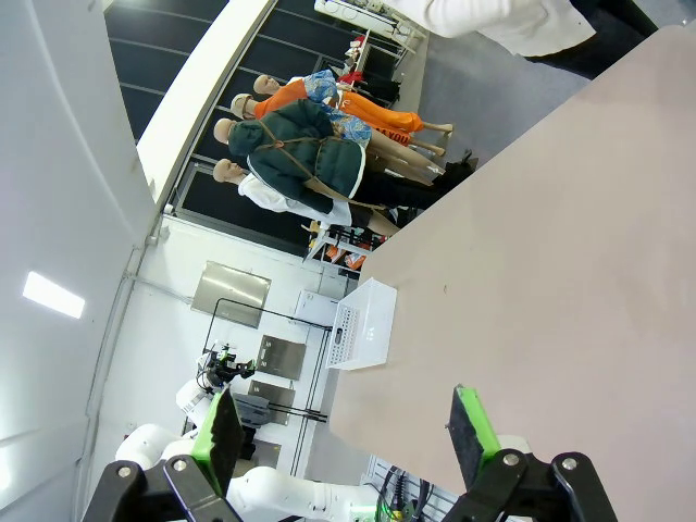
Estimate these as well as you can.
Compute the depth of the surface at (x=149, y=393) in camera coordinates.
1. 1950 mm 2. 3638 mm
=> 2.
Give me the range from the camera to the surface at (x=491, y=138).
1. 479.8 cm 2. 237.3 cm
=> 2.
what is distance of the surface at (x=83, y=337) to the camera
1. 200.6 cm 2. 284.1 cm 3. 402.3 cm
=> 2.
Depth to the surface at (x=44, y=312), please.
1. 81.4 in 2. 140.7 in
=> 1.
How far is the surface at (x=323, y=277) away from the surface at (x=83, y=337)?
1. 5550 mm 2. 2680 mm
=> 2.
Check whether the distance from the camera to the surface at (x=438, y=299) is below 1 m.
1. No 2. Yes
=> 2.
